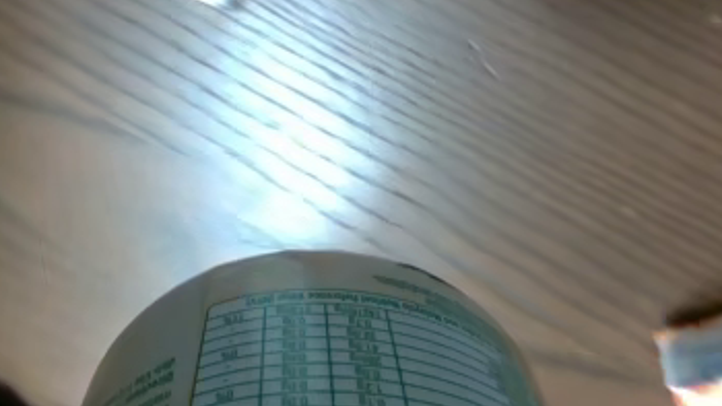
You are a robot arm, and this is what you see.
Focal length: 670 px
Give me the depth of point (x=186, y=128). Close to 22.3 centimeters.
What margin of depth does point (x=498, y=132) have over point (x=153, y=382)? Point (x=498, y=132) sits 13.2 centimeters further back.
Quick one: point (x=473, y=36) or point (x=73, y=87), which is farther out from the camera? Probably point (x=73, y=87).
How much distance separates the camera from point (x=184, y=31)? 20.3 centimeters.
